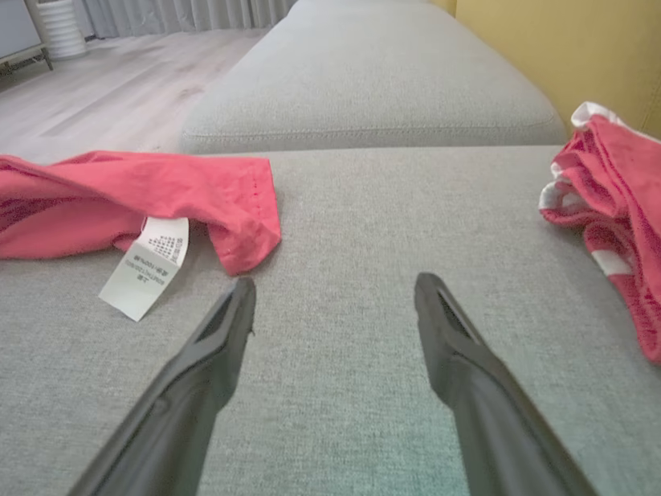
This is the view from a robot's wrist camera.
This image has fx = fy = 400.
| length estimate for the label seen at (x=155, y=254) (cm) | 5.6 |
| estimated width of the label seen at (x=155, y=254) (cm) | 2.6 |
